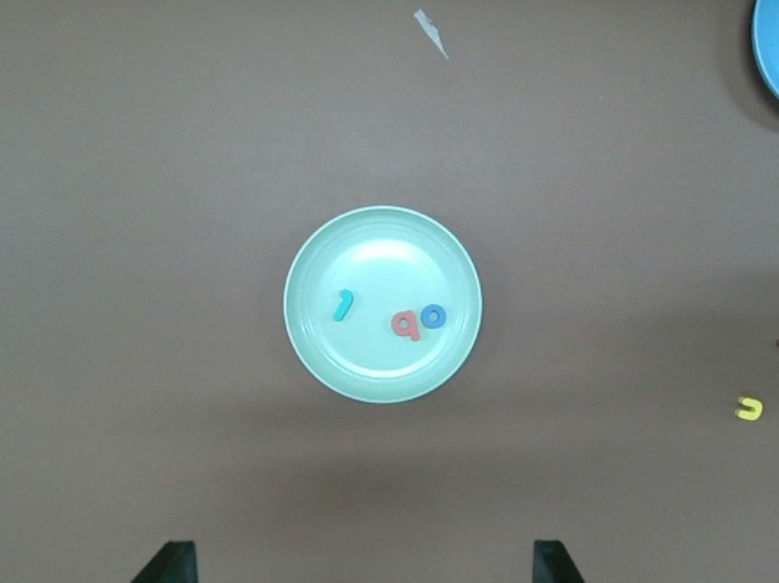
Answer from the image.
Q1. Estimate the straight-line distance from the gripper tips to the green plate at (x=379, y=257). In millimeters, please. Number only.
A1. 444

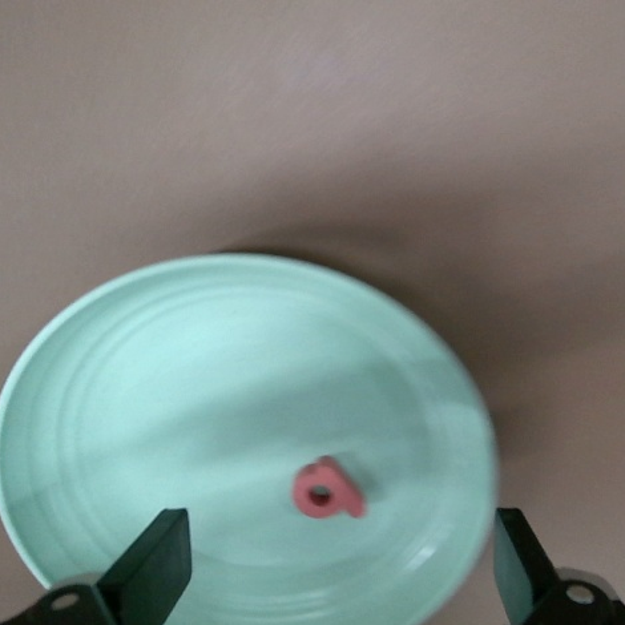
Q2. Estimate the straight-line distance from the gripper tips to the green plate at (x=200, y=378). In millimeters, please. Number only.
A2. 88

